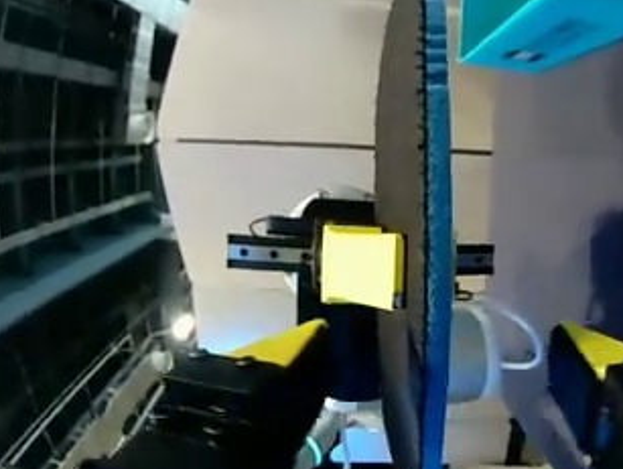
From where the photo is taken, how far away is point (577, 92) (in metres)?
0.478

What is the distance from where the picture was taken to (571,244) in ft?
1.696

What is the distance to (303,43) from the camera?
1.635m

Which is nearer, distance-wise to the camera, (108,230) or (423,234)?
(423,234)

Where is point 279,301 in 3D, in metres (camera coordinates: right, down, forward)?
(-0.171, 0.331, 2.120)

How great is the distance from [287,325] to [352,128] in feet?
3.441

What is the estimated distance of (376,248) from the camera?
0.123m

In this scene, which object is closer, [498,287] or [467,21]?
[467,21]

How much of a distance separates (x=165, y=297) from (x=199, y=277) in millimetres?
5826

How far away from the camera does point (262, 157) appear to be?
1691 mm

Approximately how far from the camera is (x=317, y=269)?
20.7 cm

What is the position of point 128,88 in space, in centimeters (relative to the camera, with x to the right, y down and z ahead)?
(-292.5, -202.4, 588.1)

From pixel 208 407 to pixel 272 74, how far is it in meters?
1.705

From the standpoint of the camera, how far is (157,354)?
23.364ft

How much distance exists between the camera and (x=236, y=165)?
5.644ft

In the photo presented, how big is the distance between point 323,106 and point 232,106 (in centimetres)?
37.6

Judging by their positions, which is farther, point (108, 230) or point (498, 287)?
point (108, 230)

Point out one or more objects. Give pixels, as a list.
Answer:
- insole (408, 177)
